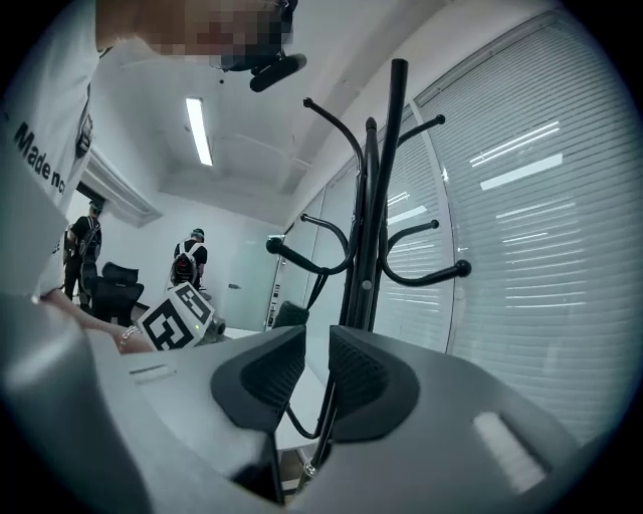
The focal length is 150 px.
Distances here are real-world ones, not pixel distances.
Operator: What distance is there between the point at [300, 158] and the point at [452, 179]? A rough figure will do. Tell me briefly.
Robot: approx 3.1 m
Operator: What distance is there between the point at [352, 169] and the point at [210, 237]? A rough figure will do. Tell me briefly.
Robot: approx 3.4 m
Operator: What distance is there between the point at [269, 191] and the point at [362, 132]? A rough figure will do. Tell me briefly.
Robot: approx 3.2 m
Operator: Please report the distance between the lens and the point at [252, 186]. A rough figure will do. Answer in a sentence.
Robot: It's roughly 3.7 m from the lens.
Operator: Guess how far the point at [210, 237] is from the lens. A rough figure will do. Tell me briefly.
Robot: Looks like 3.1 m.
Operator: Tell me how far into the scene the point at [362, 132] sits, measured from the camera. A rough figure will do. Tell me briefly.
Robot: 1.3 m from the camera.
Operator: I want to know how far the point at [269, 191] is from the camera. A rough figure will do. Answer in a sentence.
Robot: It's about 3.9 m away.
